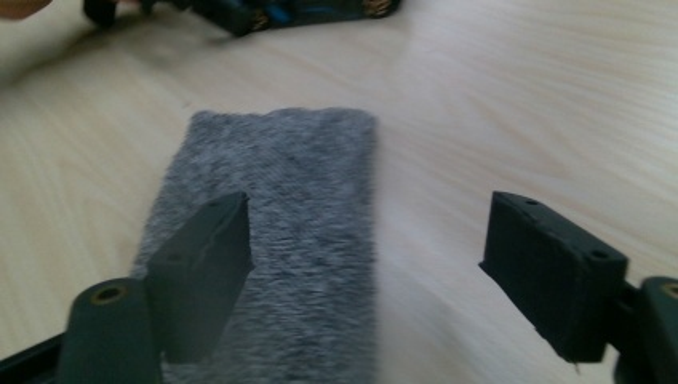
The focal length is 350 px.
How far into the scene is the spot at pixel [550, 101], counting from the camera?
(A) 3.8in (B) 14.8in (C) 7.5in
(C) 7.5in

the depth at the spot at pixel [467, 290]?
(A) 9.3in (B) 15.3in (C) 25.2in (D) 5.7in
(D) 5.7in

In this picture, how far from the camera is the spot at pixel [562, 346]?
(A) 2.8in (B) 4.9in
(A) 2.8in

What's the distance to the spot at pixel [520, 92] from the camera position?
(A) 5.1in (B) 7.7in
(B) 7.7in

Less than 4.5in from the camera: is that where the spot at pixel [168, 212] is?
(A) No (B) Yes
(A) No

the spot at pixel [104, 351] vs the spot at pixel [387, 280], which is further away
(A) the spot at pixel [387, 280] (B) the spot at pixel [104, 351]
(A) the spot at pixel [387, 280]

Please give distance of the spot at pixel [104, 351] from the spot at pixel [168, 212].
(A) 7.1in (B) 4.1in (C) 1.4in (D) 2.4in
(B) 4.1in

